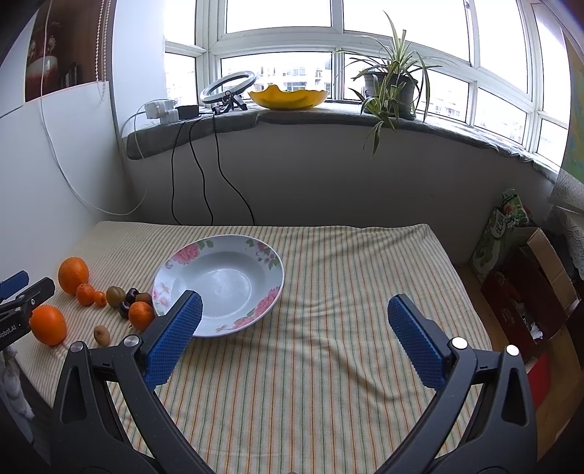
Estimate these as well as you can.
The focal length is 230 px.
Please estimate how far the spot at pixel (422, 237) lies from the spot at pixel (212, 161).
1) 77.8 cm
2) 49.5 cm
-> 2
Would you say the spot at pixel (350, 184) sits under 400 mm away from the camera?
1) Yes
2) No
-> 2
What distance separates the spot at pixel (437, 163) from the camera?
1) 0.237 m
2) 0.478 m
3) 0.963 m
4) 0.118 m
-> 2
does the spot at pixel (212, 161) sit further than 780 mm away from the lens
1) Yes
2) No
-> 2
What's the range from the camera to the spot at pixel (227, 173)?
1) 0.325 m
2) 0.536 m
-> 2
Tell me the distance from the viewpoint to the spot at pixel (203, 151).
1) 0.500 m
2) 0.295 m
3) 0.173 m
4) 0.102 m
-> 1
